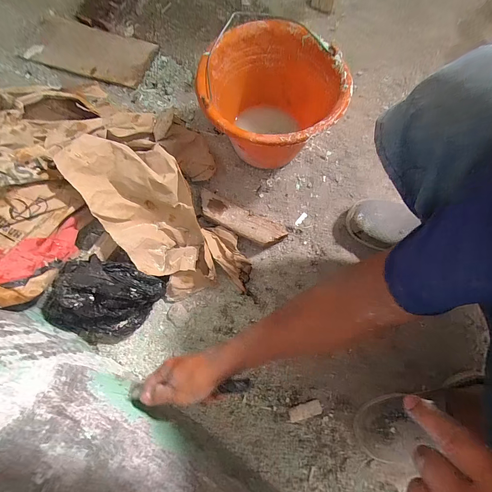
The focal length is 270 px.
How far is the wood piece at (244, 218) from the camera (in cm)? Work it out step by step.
Endpoints: (200, 196), (286, 236)
Real size ~ 19.1 cm
Apparent size = sqrt((286 - 200)**2 + (236 - 196)**2) = 95 px
Distance from the camera = focal length * real size / apparent size = 270 * 19.1 / 95 = 54.3 cm
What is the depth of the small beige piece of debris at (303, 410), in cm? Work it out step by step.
Endpoints: (289, 416), (321, 405)
Real size ~ 6.1 cm
Apparent size = sqrt((321 - 289)**2 + (416 - 405)**2) = 34 px
Distance from the camera = focal length * real size / apparent size = 270 * 6.1 / 34 = 48.4 cm
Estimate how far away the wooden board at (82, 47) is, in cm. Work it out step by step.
Endpoints: (38, 36), (149, 68)
Real size ~ 28.0 cm
Apparent size = sqrt((149 - 38)**2 + (68 - 36)**2) = 116 px
Distance from the camera = focal length * real size / apparent size = 270 * 28.0 / 116 = 65.2 cm
